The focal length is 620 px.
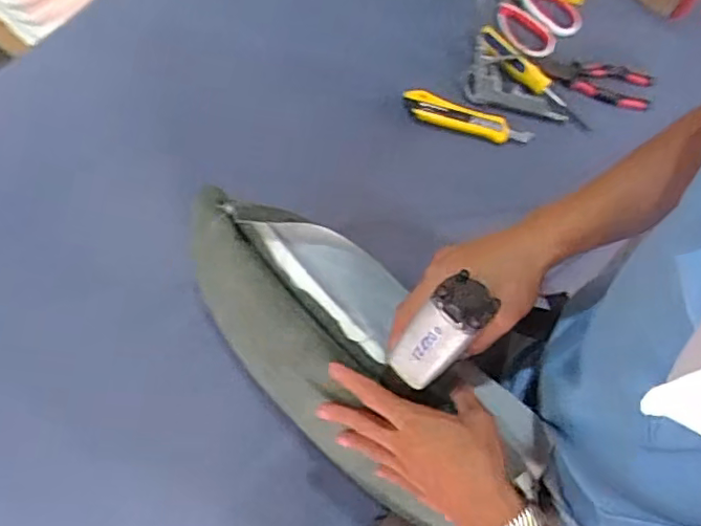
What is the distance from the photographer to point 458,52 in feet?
2.636

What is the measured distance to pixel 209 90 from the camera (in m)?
0.859

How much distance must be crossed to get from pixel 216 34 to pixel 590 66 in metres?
0.503

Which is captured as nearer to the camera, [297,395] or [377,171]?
[297,395]

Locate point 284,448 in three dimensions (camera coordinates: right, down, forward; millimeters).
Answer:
(-73, 206, 684)

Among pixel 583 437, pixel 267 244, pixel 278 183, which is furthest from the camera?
pixel 278 183

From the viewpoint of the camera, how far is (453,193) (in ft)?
2.566

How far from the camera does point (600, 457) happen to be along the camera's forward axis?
364 millimetres

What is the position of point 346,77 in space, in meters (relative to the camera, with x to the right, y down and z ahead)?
(-0.006, -0.245, 0.812)

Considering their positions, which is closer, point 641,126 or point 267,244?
point 267,244

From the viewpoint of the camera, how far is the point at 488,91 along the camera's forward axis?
2.598 ft

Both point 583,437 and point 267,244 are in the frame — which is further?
point 267,244

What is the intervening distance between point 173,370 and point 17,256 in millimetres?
251

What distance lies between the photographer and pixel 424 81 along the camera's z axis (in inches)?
31.42

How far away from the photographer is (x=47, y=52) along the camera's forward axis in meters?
0.831

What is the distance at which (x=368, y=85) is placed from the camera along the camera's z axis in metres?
0.803

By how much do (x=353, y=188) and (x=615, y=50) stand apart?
15.27 inches

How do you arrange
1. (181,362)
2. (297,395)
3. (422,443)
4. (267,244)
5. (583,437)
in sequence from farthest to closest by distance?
(181,362), (297,395), (267,244), (422,443), (583,437)

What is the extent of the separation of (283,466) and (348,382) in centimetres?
22.0

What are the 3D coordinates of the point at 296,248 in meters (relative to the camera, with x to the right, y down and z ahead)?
(-0.050, -0.013, 0.570)

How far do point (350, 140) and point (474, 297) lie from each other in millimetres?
401

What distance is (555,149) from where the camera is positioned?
0.785m

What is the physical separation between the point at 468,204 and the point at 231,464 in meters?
0.422
